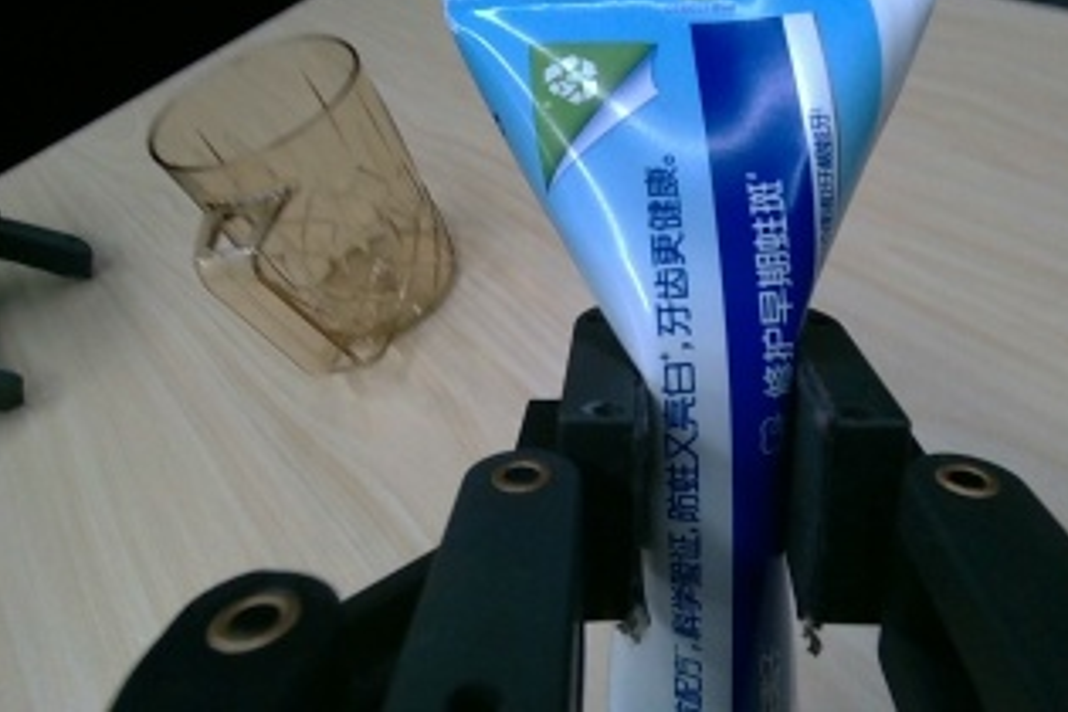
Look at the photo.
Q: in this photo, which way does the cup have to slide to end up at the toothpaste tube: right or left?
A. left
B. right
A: B
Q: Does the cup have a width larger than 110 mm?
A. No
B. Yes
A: A
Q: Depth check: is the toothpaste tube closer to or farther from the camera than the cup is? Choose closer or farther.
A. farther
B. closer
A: B
